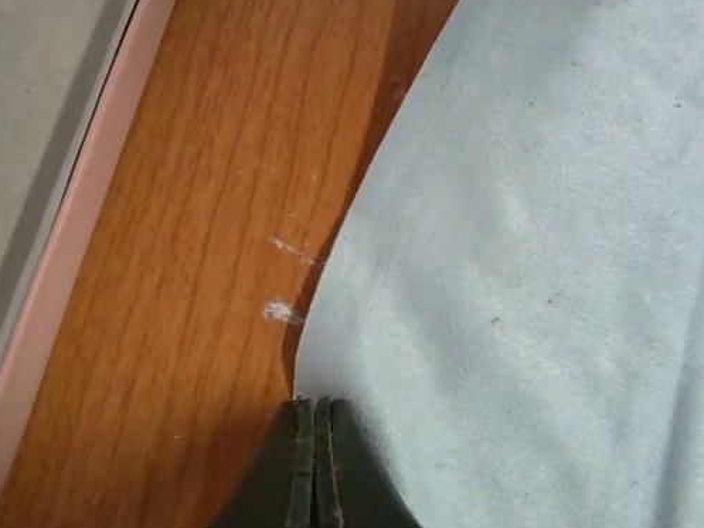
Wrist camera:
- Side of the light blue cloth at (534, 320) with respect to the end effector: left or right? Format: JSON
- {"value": "right"}
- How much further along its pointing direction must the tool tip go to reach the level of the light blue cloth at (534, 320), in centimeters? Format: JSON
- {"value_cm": 1.8}
